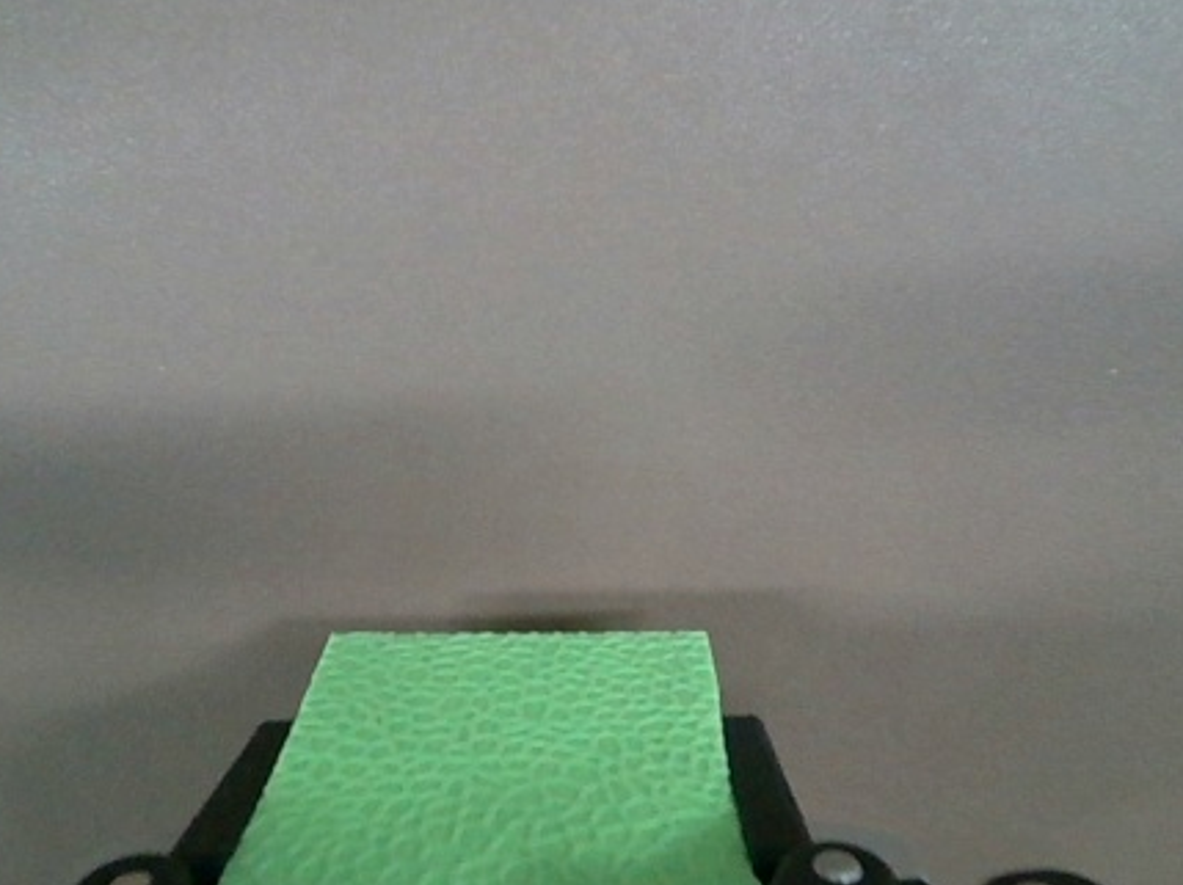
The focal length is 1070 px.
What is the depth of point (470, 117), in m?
0.188
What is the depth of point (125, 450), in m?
0.196
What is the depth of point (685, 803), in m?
0.129
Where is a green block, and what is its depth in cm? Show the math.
Position in the image: (494, 836)
Endpoints: (246, 831), (737, 831)
Size in pixels = 737 - 246 = 491 px
Real size ≈ 5.8 cm
Depth = focal length × real size / size in pixels = 1070 × 5.8 / 491 = 12.6 cm
